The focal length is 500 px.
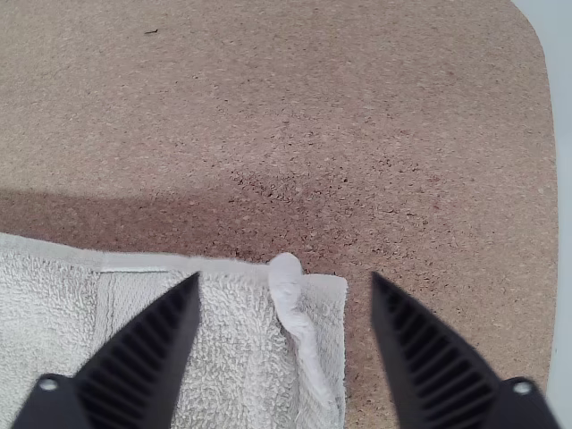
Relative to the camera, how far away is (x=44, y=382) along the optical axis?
0.08m

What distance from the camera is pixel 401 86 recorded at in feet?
0.61

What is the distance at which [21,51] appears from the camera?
191 millimetres

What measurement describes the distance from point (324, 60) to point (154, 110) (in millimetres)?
71

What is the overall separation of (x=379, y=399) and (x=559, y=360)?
0.273ft

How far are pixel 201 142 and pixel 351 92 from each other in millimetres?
61

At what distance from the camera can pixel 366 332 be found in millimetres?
177

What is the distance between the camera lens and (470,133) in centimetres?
18.4

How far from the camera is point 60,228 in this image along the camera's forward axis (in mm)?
182

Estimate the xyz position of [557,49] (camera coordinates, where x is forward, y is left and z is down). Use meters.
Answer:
(0.192, -0.129, -0.086)

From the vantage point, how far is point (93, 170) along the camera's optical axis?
184mm

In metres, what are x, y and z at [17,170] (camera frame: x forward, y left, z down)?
(0.185, 0.122, -0.025)

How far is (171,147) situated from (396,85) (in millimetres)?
92

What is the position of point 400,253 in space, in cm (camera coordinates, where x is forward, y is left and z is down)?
(18.0, -4.0, 1.0)

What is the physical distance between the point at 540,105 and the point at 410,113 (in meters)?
0.06

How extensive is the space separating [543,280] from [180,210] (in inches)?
5.86

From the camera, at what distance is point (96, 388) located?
0.282ft

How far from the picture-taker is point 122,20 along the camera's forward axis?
19.2 centimetres
